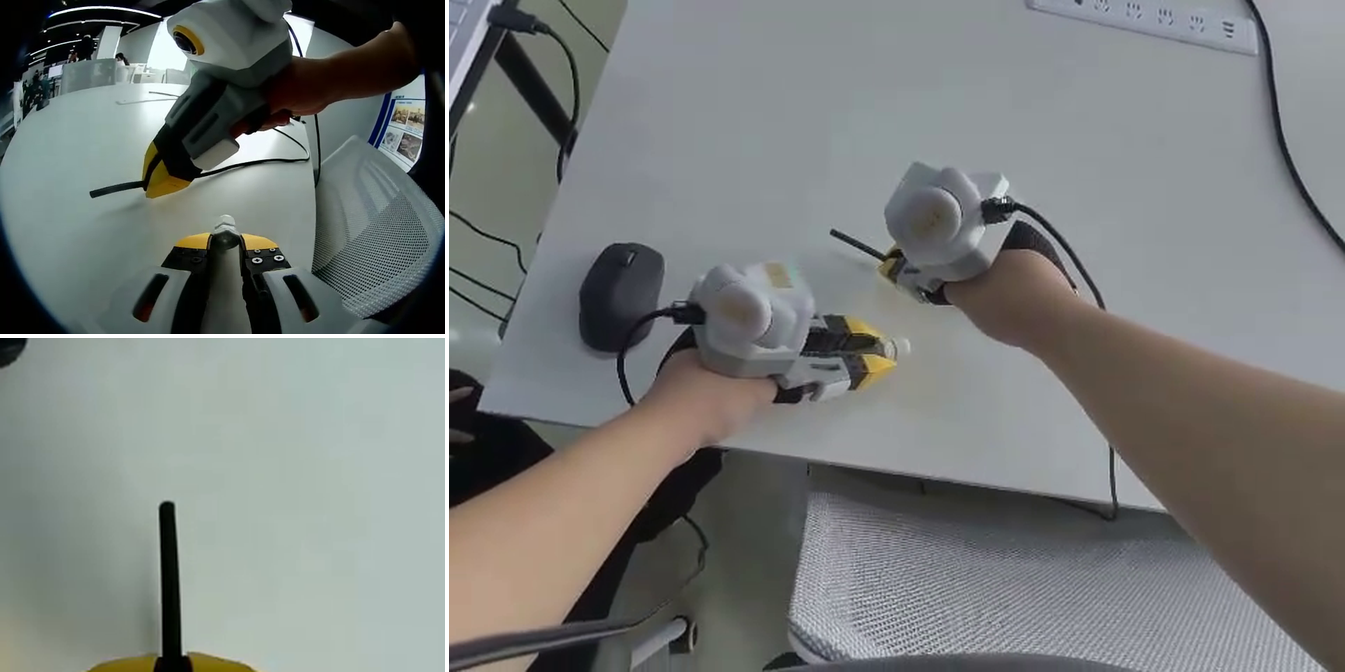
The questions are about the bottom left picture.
Question: Judging from the image, how far is point (382, 517) from point (270, 376) in m? Leave out the unit.
Answer: 0.118

Question: Judging from the image, how far is point (64, 599) from point (12, 394) in m? Leave out the unit.
Answer: 0.135

Question: Judging from the image, how far is point (244, 600) from point (375, 519) in m? Leave out the unit.
Answer: 0.090

Question: whether point (382, 517) is farther from the viewer than point (64, 599)
True or false?
Answer: true

Question: Given point (270, 376) and point (375, 519), return the one closer to the camera.
Answer: point (375, 519)

Question: Say whether point (244, 600) is located less than 0.2m from the camera that shot this. True or false?
Answer: true

